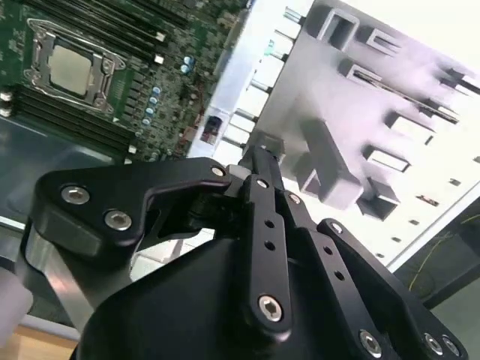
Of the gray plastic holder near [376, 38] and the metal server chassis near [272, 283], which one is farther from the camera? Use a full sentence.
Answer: Checking the metal server chassis near [272, 283] against the gray plastic holder near [376, 38], the farther from the camera turns out to be the gray plastic holder.
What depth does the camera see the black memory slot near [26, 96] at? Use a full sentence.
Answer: The camera sees the black memory slot near [26, 96] at a depth of 34.1 cm.
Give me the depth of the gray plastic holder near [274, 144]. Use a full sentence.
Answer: The gray plastic holder near [274, 144] has a depth from the camera of 36.6 cm.
